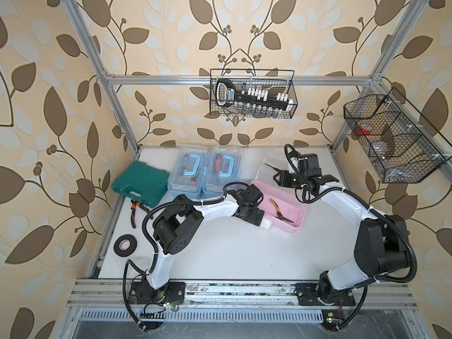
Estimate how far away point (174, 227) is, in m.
0.521
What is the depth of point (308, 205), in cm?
90.4
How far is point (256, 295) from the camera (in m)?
0.762
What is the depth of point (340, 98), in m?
1.015
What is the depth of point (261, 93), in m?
0.838
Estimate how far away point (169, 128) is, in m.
1.160
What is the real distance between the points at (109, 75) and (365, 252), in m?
1.112
